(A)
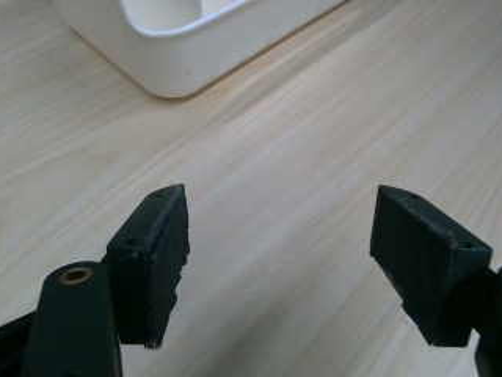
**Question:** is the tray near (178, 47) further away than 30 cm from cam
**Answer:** no

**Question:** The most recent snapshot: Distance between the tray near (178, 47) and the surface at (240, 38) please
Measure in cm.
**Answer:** 4 cm or so.

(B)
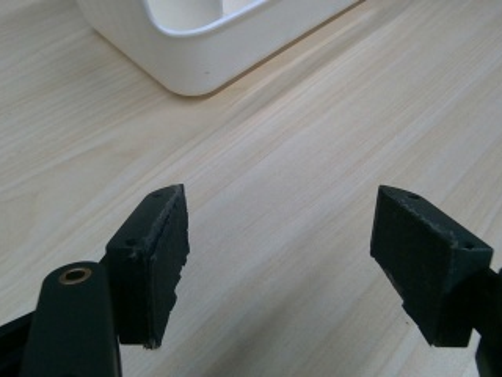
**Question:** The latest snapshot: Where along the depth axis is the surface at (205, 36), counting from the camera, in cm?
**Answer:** 17 cm or so.

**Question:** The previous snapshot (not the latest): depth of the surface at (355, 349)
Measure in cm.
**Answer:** Roughly 14 cm.

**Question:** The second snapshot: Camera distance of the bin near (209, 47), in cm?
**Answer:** The depth is 18 cm.

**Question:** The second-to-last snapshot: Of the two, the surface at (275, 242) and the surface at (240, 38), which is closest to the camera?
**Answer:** That's the surface at (275, 242).

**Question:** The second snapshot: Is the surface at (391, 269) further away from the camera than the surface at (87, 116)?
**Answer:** no

